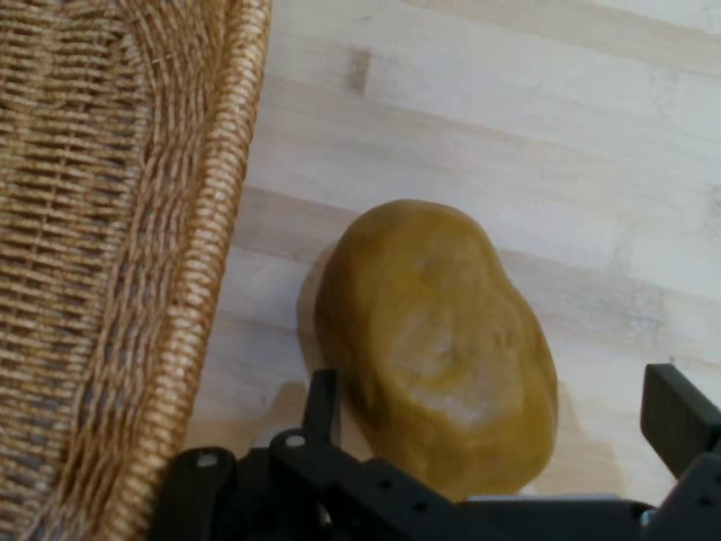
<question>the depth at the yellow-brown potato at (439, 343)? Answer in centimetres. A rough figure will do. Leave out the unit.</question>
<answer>18</answer>
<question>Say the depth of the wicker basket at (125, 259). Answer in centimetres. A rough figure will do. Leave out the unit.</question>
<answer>23</answer>
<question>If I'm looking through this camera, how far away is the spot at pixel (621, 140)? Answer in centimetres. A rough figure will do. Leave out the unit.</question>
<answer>27</answer>
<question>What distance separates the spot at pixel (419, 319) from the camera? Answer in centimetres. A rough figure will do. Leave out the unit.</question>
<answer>18</answer>
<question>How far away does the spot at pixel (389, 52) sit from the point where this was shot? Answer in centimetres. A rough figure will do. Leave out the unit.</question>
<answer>27</answer>
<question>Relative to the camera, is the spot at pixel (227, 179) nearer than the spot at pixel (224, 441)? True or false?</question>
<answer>True</answer>
